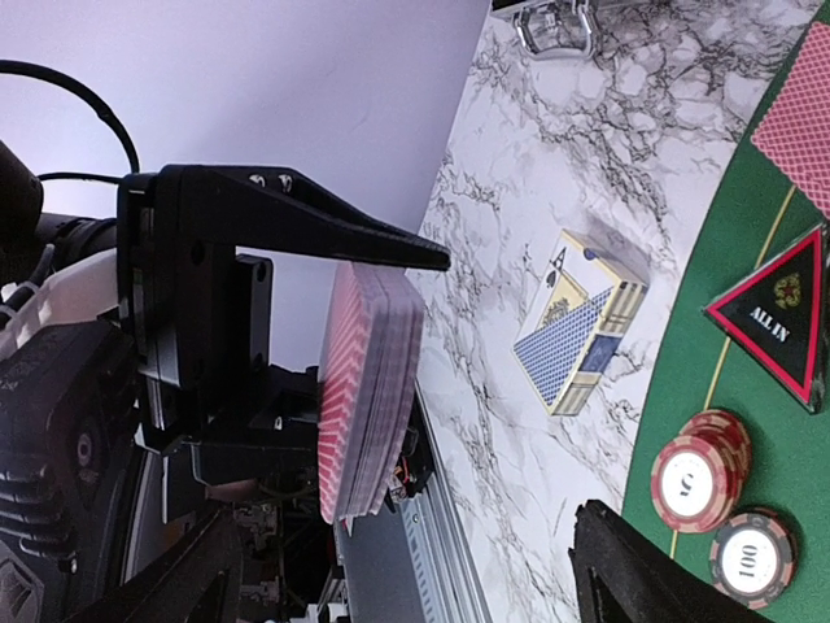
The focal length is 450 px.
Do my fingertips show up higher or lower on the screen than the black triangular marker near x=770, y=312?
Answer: The fingertips are lower in the shot.
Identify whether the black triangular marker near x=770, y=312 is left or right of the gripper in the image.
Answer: That's right.
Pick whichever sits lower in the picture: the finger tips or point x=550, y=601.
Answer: Point x=550, y=601 is lower in the picture.
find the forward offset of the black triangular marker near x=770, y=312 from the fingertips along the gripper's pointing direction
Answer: About 0.051 metres.
